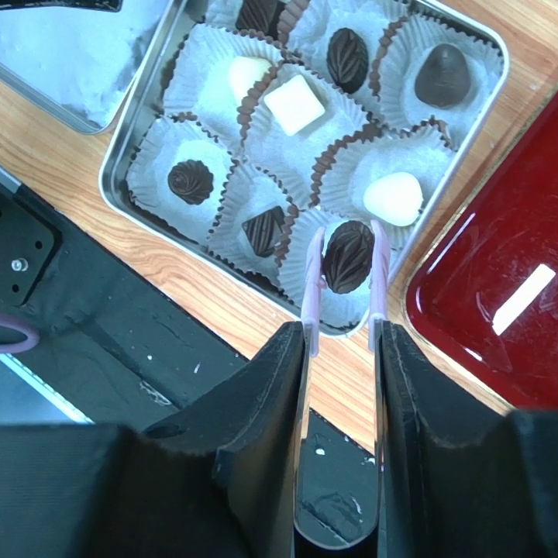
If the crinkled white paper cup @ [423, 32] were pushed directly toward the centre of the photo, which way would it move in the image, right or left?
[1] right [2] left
[2]
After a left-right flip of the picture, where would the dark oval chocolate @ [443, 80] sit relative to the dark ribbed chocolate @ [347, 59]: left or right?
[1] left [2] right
[1]
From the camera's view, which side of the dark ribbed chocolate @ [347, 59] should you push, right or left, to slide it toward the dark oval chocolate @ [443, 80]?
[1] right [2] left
[2]
